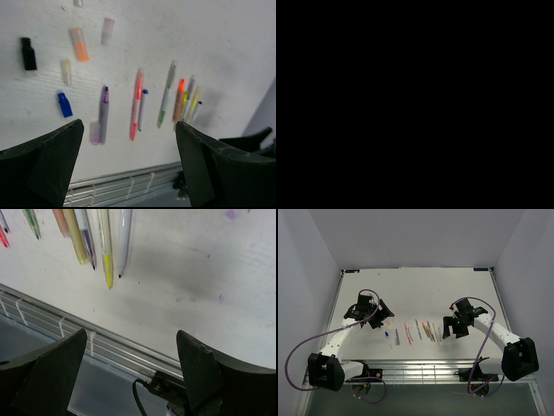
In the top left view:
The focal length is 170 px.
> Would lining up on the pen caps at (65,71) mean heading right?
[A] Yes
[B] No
B
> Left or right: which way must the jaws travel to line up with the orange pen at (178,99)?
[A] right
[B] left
A
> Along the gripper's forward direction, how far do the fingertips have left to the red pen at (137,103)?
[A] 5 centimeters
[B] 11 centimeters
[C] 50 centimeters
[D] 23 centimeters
B
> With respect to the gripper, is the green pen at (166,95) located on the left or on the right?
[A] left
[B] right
B
